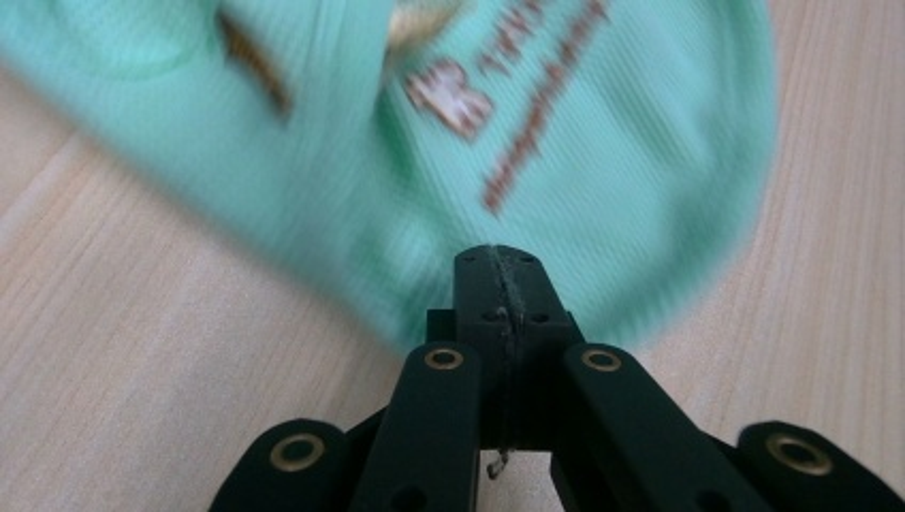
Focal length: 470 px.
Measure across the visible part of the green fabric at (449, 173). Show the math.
Physical span ~ 17.2 cm
Edges: (146, 173), (765, 173)
Apparent span = 765 - 146 = 619 px
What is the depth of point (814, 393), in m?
0.121
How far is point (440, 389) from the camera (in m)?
0.065
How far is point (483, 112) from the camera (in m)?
0.113
